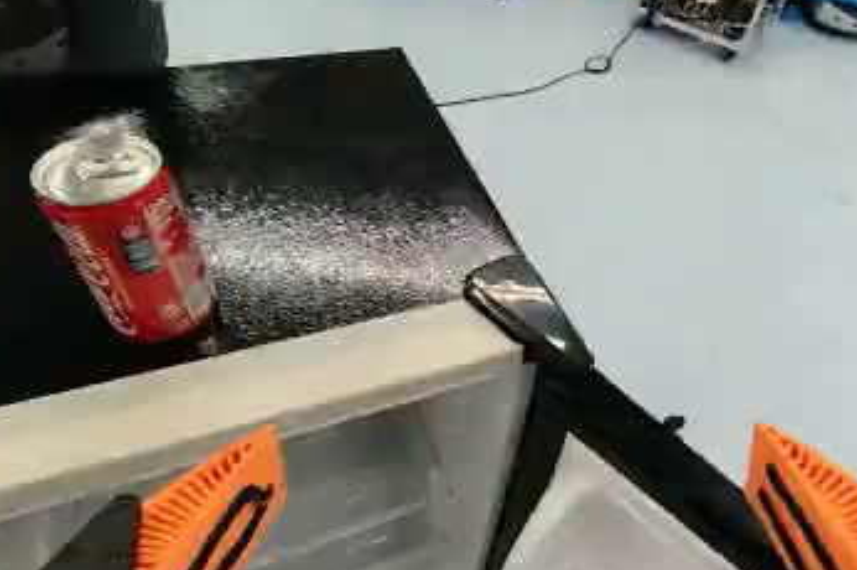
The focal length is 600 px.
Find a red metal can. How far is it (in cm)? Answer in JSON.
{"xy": [102, 187], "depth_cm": 27.4}
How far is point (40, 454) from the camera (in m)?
0.290
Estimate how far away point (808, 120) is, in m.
2.312
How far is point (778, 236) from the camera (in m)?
1.820
